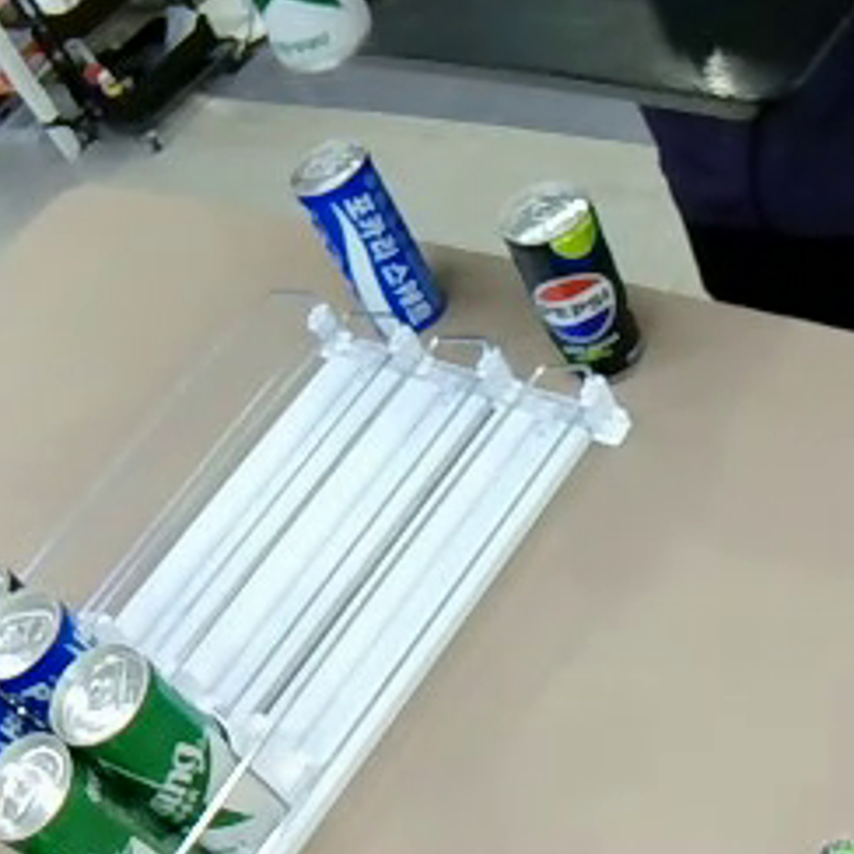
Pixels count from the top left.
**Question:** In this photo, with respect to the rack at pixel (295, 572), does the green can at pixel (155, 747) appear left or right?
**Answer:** Left

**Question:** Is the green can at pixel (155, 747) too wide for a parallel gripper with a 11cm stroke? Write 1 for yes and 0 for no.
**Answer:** 0

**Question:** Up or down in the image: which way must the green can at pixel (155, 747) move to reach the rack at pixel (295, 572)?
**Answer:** Up

